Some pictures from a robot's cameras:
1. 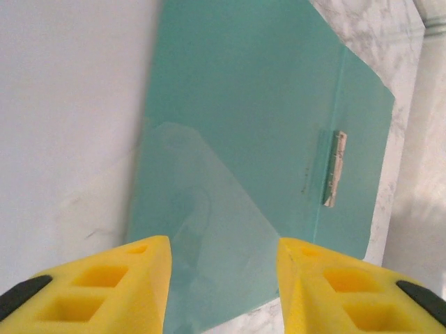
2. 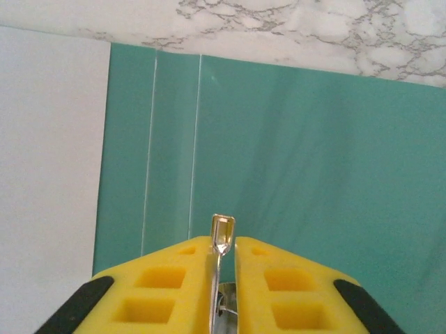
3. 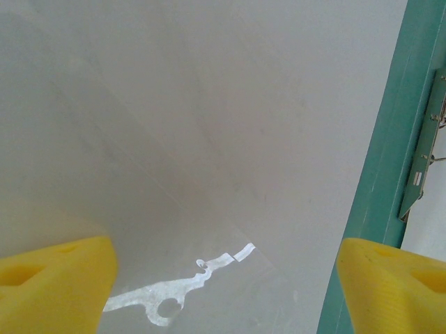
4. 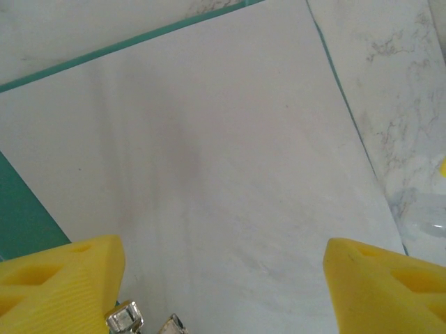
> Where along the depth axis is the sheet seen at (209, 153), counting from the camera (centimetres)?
Depth: 14.5 centimeters.
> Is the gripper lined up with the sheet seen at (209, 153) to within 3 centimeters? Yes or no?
Yes
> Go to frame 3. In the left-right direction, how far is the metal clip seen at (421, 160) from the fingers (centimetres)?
Probably 12.4 centimeters to the right.
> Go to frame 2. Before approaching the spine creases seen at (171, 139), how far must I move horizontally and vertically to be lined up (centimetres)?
About 2.5 centimeters to the left and 2.2 centimeters up.
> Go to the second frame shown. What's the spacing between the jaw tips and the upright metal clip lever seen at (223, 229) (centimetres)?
0.8 centimeters.
